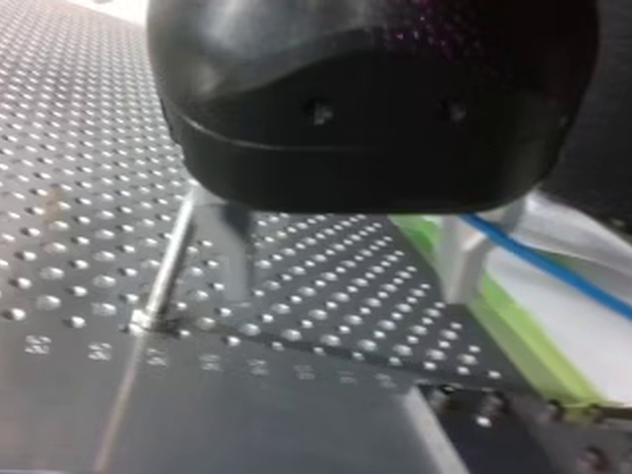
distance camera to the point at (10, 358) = 19 centimetres
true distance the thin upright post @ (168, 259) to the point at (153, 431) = 7 centimetres
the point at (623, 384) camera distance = 35 centimetres
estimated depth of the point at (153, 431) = 19 centimetres
